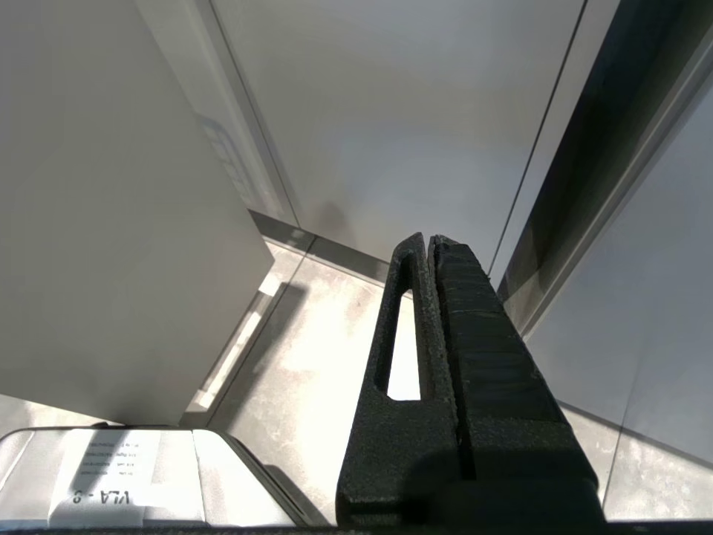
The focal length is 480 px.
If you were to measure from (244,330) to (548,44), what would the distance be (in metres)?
0.649

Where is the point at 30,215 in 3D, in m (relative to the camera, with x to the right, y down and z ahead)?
(-0.236, -0.038, 0.362)

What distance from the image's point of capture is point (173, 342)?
23.50 inches

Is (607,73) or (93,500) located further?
(93,500)

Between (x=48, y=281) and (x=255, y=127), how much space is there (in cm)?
30.0

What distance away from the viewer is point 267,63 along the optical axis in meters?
0.488

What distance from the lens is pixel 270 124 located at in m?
0.580

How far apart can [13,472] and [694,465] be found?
90.9 centimetres

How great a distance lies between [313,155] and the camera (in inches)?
23.45

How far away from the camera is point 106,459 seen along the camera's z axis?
52.2cm

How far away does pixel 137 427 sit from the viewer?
53.4cm

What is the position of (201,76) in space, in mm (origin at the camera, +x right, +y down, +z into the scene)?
(-176, -217, 556)

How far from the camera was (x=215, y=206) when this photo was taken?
56.8 cm

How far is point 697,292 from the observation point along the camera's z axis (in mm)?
349

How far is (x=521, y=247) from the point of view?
585 millimetres

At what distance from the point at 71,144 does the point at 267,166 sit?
316 mm

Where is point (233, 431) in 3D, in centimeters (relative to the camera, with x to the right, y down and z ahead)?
(-19.1, 25.6, 75.8)

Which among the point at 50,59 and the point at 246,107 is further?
the point at 246,107

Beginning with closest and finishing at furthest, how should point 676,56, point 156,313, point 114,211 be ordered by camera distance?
1. point 676,56
2. point 114,211
3. point 156,313

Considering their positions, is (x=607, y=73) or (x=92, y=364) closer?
(x=607, y=73)

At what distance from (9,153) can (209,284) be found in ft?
1.006

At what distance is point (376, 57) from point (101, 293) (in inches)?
12.93

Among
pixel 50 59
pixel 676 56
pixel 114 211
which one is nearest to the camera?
pixel 676 56
